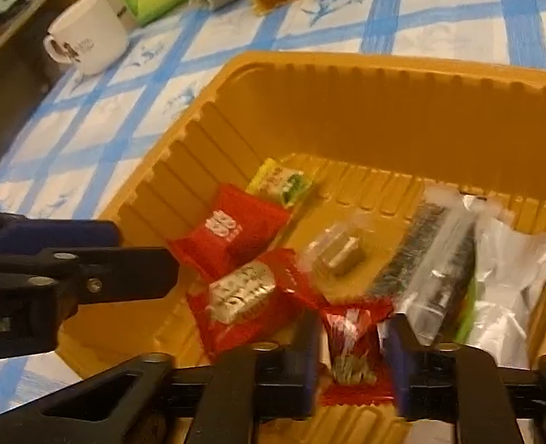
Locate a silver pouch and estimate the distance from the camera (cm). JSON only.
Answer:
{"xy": [508, 285], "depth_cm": 18.8}

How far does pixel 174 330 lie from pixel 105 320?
44 mm

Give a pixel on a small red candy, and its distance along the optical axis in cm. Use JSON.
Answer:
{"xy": [354, 352], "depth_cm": 12.7}

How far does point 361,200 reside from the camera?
284 mm

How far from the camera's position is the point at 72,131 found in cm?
53.4

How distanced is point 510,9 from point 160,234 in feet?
1.006

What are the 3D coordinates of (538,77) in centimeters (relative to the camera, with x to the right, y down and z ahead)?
(11.7, -6.5, 19.4)

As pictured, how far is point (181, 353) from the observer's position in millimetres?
276

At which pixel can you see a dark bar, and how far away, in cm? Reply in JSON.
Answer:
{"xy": [434, 258], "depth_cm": 21.3}

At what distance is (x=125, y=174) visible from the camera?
419 millimetres

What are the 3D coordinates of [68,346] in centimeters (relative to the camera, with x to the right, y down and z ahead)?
(-10.1, 6.0, 22.5)

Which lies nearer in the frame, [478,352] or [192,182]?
[478,352]

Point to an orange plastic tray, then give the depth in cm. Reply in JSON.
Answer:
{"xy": [488, 91], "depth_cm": 21.2}

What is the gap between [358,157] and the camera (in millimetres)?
297

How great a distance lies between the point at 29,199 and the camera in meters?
0.486

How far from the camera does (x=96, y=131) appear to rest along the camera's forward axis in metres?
0.498

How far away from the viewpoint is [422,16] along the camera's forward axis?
0.373 metres

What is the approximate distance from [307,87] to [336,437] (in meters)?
0.193

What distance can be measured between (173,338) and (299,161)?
5.44 inches
